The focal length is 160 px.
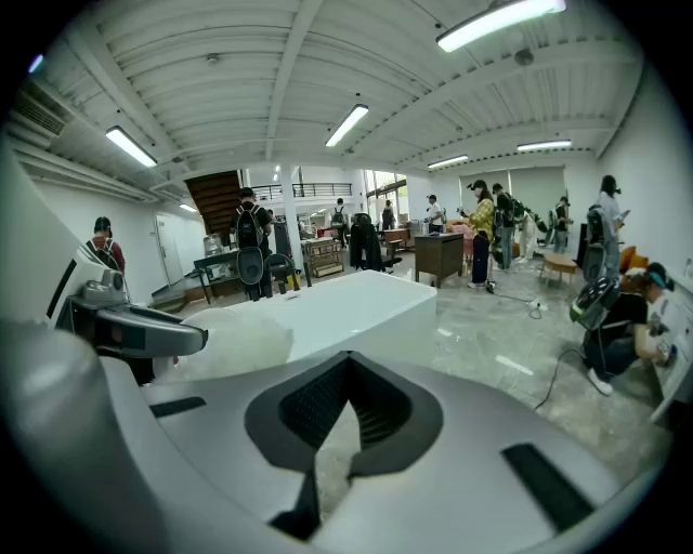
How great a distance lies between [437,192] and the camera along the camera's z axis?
4802mm

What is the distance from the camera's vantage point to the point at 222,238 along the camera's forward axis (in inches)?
137.98

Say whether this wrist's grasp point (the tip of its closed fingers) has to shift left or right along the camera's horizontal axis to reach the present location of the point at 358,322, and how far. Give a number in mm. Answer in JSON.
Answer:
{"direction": "right", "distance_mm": 55}

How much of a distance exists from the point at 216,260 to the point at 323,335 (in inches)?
112.11

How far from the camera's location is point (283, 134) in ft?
7.323

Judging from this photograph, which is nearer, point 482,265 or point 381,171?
point 482,265

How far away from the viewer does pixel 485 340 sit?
105.1 centimetres

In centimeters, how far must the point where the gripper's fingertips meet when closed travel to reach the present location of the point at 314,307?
82.1

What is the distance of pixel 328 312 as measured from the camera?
83.4 centimetres

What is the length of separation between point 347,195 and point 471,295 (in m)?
5.026

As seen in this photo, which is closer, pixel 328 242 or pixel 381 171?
pixel 328 242

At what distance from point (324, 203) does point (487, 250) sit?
486.2 cm

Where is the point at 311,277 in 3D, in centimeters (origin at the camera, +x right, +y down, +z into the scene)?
(-77.2, 6.4, 339.9)

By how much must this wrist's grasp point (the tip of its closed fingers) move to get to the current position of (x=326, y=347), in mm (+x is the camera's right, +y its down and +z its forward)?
(-70, 213, 452)

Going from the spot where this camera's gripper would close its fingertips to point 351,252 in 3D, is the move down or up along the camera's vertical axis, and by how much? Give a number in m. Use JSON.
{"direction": "up", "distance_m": 0.375}

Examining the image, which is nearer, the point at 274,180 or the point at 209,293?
the point at 209,293

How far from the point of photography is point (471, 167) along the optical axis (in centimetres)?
361.1

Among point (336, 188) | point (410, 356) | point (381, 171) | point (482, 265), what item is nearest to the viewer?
point (410, 356)

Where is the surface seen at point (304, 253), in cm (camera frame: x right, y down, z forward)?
(-93.3, -45.1, 345.9)

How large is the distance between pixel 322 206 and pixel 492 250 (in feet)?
16.179

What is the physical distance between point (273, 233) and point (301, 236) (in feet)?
2.289

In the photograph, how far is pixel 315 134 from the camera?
2.432 m

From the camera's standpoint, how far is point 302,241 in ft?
11.476

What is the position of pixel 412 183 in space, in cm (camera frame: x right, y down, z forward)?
(215.2, -306.4, 486.8)

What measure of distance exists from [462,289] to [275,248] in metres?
3.714

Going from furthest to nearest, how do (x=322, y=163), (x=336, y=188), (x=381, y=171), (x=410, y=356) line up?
(x=336, y=188), (x=381, y=171), (x=322, y=163), (x=410, y=356)

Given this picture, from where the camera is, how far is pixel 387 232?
14.517ft
